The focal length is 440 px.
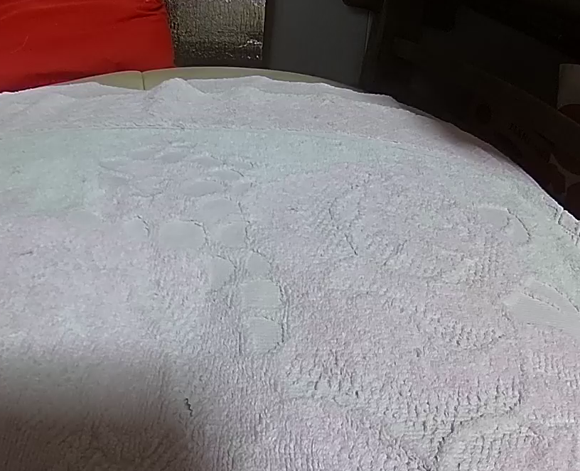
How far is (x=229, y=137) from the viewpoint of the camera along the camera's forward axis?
276mm

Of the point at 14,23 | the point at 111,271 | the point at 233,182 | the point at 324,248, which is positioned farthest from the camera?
the point at 14,23

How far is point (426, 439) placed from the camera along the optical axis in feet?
0.379

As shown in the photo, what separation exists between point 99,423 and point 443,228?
183 millimetres

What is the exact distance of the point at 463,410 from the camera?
0.413 ft

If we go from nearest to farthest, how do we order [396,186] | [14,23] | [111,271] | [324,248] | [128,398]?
[128,398] < [111,271] < [324,248] < [396,186] < [14,23]

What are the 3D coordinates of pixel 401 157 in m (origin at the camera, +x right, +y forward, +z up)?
(0.075, 0.287, 0.055)

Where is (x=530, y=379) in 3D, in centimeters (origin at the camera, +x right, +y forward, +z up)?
(9.3, 14.2, -4.6)

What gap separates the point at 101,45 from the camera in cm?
59.1

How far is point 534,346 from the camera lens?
157mm

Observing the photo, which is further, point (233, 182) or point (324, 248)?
point (233, 182)

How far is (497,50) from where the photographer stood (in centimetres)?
65.8

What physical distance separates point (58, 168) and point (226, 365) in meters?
0.170

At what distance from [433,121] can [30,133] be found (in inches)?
13.19

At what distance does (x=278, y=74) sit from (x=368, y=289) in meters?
0.460

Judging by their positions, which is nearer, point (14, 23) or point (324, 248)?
point (324, 248)

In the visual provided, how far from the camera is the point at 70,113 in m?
0.315

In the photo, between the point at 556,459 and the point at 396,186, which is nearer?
the point at 556,459

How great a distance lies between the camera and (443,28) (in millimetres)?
774

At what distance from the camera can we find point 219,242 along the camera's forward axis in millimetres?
180

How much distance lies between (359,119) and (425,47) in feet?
1.988

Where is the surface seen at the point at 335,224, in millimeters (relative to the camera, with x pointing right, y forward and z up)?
(21, 203, 5)

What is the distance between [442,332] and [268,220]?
0.294 feet
